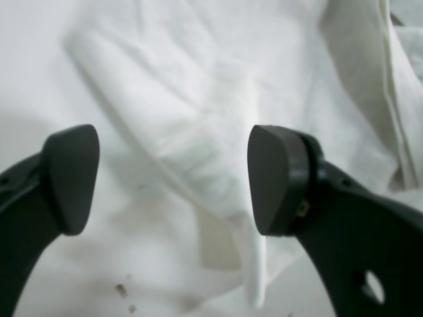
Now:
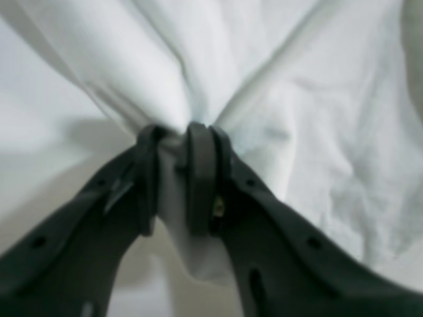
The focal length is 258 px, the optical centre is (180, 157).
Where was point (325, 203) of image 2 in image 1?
hidden
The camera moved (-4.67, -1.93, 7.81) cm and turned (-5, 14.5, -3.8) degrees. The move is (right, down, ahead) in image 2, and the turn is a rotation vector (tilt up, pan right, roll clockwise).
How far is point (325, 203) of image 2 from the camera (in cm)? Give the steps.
Same point in image 1: hidden, so can't triangulate
Depth by eye: about 12.7 cm
